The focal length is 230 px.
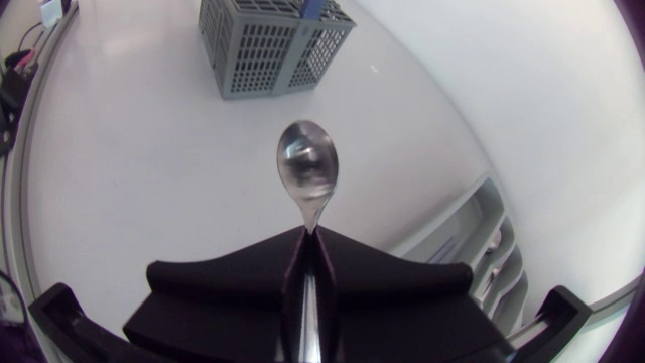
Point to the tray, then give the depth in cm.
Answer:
[482, 242], 26.1 cm

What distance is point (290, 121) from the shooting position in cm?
27.9

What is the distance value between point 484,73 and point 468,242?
45.9 cm

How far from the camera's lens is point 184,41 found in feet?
0.91

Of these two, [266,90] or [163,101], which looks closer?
[163,101]

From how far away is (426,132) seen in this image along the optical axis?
40.3cm

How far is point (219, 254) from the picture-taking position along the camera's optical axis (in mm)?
179

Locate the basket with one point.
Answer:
(264,40)

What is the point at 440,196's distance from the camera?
1.091 ft

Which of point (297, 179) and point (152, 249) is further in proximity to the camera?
point (152, 249)

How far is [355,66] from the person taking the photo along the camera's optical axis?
0.41 metres

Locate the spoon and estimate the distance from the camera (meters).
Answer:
(306, 168), 0.096 meters

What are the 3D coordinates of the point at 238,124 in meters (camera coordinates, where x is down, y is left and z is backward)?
(-0.052, 0.085, -0.248)

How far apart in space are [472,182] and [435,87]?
11.66 inches

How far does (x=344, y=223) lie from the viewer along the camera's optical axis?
9.55 inches

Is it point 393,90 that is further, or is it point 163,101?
point 393,90

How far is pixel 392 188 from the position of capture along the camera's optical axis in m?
0.29

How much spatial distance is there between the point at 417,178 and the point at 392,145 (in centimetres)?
6.5

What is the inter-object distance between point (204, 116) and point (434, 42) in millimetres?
647

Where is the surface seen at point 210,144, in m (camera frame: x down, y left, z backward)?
(-0.027, 0.108, -0.223)
